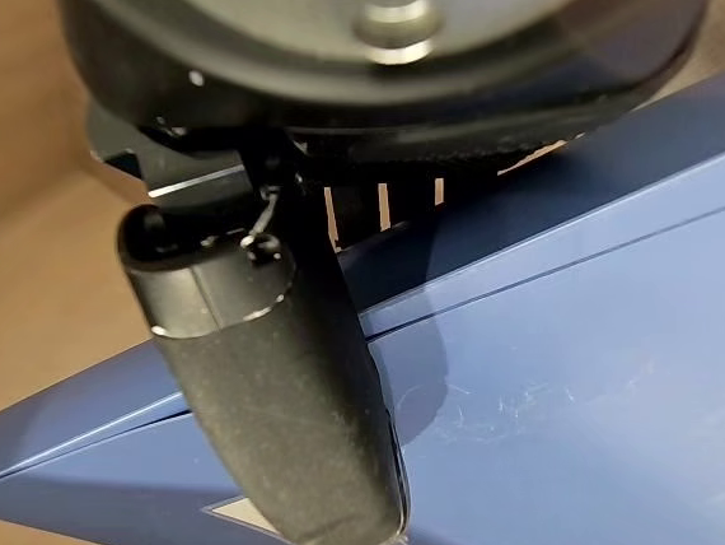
> Give me the range from the camera to the spot at pixel (682,525). (in centimeters)
12.7 centimeters.
> Give me the range from the camera to the spot at pixel (415,531). (in centimeters)
13.3 centimeters.
> Give me the range from the camera to the spot at pixel (177,423). (in centimeters)
10.5 centimeters.
> Give me the range from the camera to the spot at pixel (279,397). (in centimeters)
6.1 centimeters.
> Give me the range from the camera to the spot at pixel (146,448). (in centimeters)
11.1 centimeters.
> Give me the range from the camera to the spot at pixel (233,428). (in centimeters)
6.2 centimeters.
> What is the distance between the camera and the spot at pixel (550,317)? (in centimeters)
8.2 centimeters.
